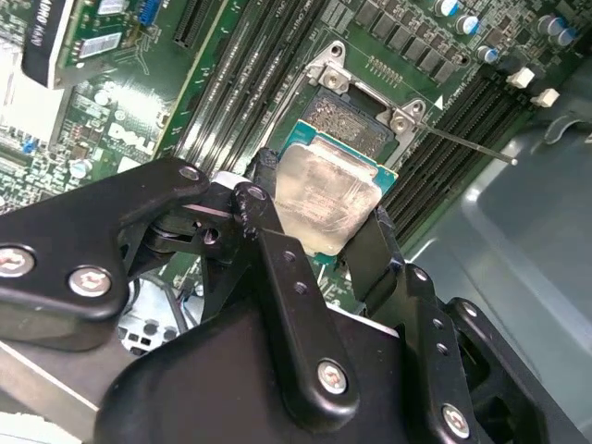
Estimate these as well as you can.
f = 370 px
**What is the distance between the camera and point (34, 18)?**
Around 11.3 centimeters

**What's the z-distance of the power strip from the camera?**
I can't tell, because I don't see any power strip.

